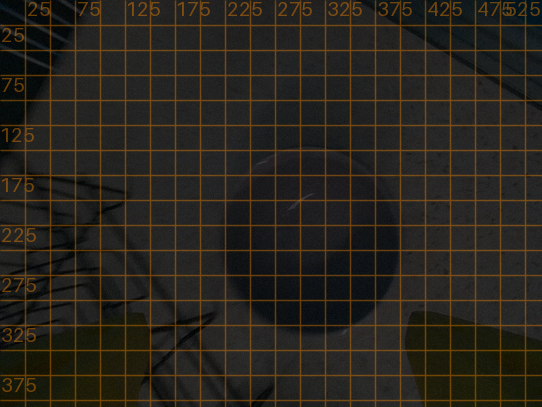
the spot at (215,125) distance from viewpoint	0.301 m
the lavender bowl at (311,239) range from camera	0.260 m
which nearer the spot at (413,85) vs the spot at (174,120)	the spot at (413,85)
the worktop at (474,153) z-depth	0.221 m
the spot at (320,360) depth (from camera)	0.255 m
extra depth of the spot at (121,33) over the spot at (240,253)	0.123 m
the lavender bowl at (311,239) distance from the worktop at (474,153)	0.129 m
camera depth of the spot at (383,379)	0.237 m
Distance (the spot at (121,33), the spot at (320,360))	0.377 m
